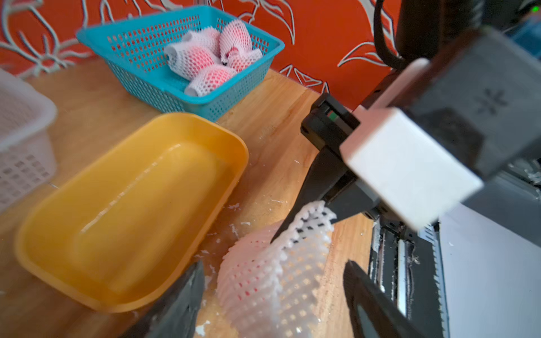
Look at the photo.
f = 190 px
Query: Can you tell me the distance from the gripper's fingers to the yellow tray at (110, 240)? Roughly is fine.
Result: 0.26 metres
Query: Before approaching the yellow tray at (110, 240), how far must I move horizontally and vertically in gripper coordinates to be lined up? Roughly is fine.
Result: left 0.21 metres and down 0.10 metres
